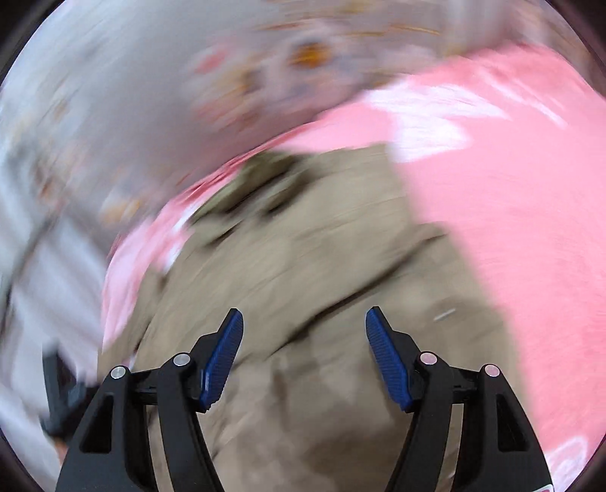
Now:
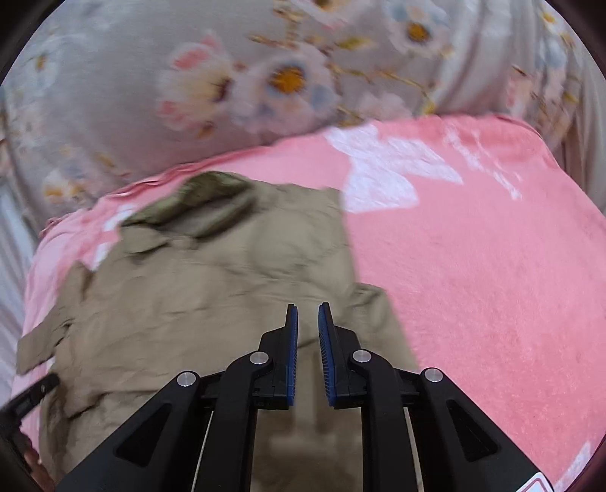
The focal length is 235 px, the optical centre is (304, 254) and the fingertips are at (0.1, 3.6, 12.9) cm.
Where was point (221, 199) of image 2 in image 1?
[277, 177]
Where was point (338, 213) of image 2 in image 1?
[391, 162]
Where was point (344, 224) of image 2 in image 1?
[400, 175]
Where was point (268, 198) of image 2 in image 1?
[322, 166]
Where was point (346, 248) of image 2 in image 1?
[406, 195]
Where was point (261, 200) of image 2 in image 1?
[314, 169]
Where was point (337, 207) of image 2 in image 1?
[389, 157]
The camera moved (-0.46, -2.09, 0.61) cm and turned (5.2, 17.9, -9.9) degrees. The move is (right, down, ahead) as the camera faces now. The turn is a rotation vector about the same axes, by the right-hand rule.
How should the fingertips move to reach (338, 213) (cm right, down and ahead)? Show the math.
Match in image 1: (391, 162)
Lens distortion: too large to triangulate
Depth ≈ 23.6 cm
Right of the camera ≈ 3.4 cm
Down from the camera ≈ -4.3 cm
Offset = (right, down, depth) - fingertips = (3.4, -4.3, 23.6) - (0.1, 3.6, 12.9) = (3.3, -7.9, 10.7) cm
Between the fingers? no
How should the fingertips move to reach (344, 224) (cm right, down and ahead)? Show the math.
Match in image 1: (400, 175)
Lens distortion: too large to triangulate
Depth ≈ 22.9 cm
Right of the camera = (x - centre x) × depth / focal length = (344 - 304) × 22.9 / 235 = 3.9 cm
Down from the camera = (y - centre y) × depth / focal length = (224 - 254) × 22.9 / 235 = -2.9 cm
Offset = (right, down, depth) - fingertips = (3.9, -2.9, 22.9) - (0.1, 3.6, 12.9) = (3.8, -6.5, 10.0) cm
Between the fingers? no
